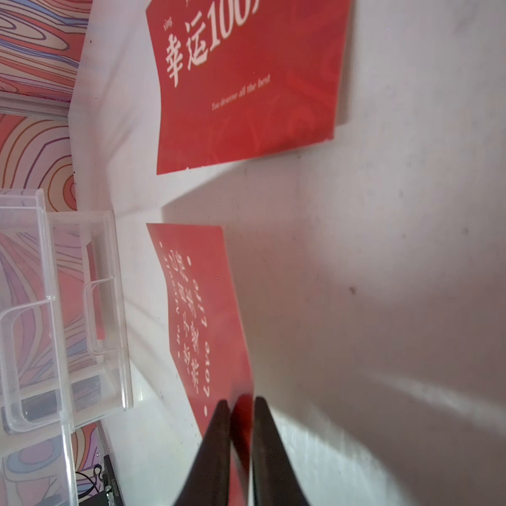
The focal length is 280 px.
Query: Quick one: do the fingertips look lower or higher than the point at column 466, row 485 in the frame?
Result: higher
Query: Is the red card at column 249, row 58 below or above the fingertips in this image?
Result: above
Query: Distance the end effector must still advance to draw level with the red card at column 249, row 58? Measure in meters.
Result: 0.069 m
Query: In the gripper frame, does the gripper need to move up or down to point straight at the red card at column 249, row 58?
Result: up
